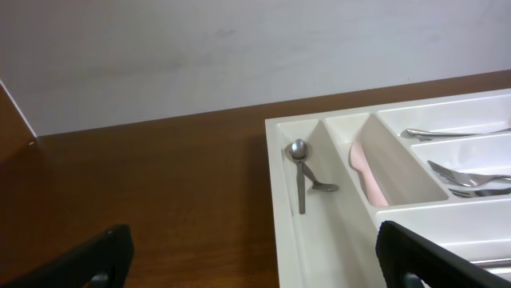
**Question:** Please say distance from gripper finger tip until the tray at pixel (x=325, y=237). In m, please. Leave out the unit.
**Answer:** 0.223

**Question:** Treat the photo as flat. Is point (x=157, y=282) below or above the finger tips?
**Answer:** below

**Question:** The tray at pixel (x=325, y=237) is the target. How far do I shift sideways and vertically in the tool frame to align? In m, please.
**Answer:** 0.078 to the right, 0.150 down

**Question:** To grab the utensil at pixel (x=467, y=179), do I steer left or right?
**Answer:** right

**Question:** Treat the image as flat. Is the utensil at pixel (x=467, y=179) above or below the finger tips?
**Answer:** above

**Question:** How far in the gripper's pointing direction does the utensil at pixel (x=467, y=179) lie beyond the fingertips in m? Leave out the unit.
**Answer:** 0.207

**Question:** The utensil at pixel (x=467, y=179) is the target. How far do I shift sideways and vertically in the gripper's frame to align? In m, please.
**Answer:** 0.273 to the right, 0.114 down

